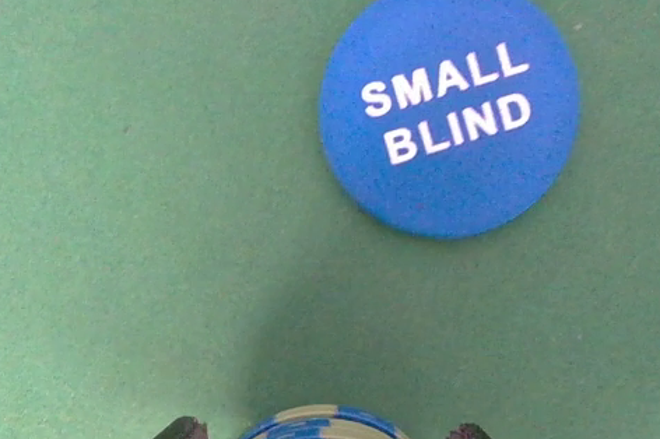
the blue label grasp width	1.9 inches
